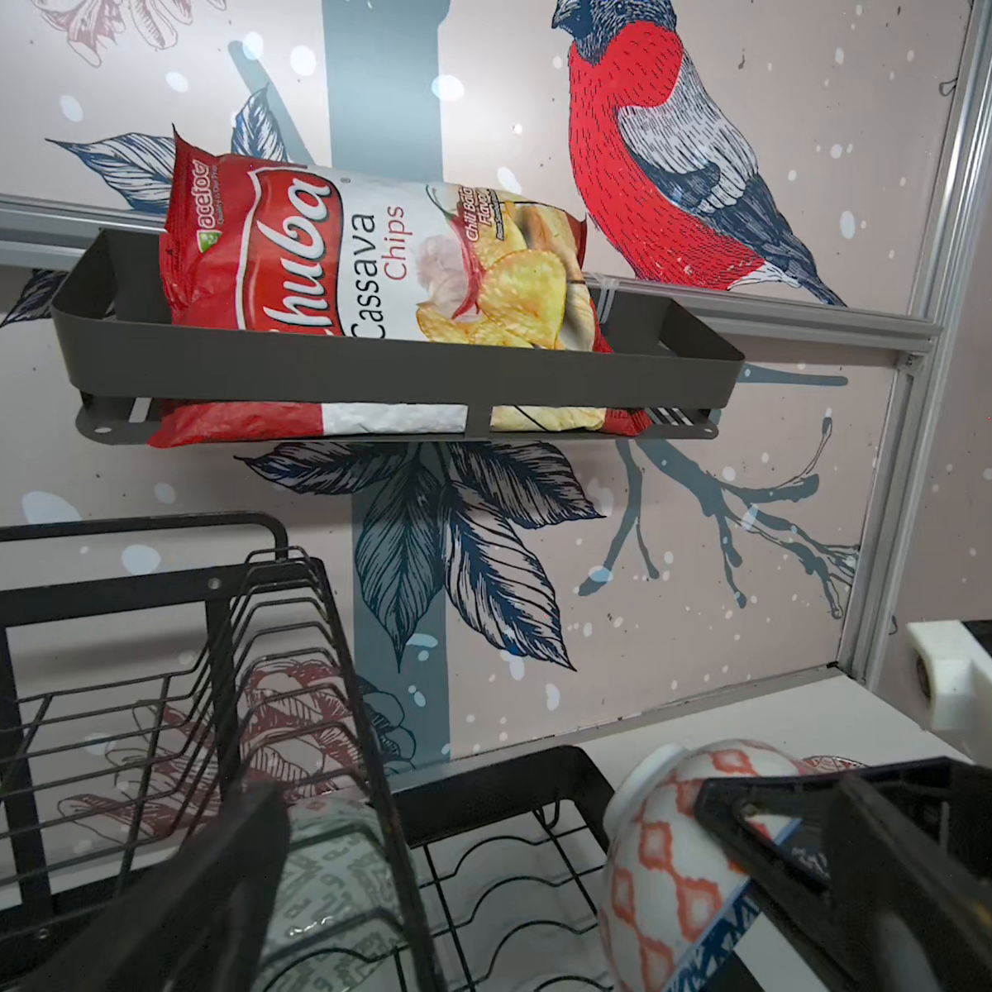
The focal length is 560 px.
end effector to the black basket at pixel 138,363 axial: 0.192 metres
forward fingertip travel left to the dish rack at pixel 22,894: 0.120 metres
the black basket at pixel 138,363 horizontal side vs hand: Left
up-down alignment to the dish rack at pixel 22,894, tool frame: Down by 0.235 metres
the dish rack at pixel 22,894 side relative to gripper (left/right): Left
